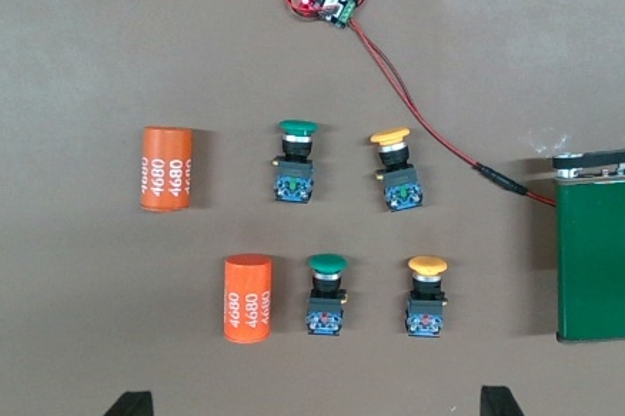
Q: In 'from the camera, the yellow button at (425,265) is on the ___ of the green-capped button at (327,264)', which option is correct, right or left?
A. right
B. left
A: A. right
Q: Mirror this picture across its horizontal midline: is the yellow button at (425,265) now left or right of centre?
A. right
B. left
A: A. right
